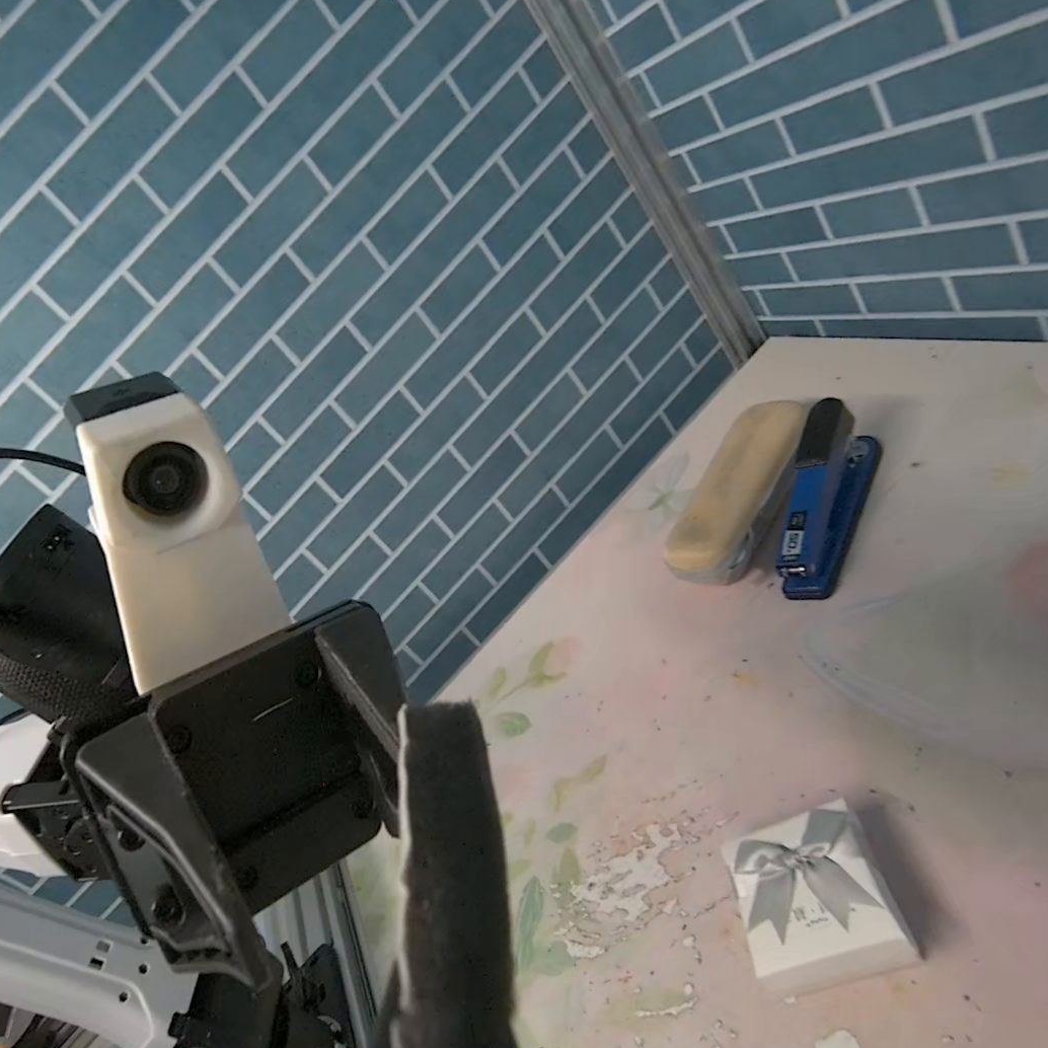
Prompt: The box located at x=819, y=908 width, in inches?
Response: 2.8

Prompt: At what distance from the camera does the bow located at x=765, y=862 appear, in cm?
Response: 37.7

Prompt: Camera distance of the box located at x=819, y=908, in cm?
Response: 35.2

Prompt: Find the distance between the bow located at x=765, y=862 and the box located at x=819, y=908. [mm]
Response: 32

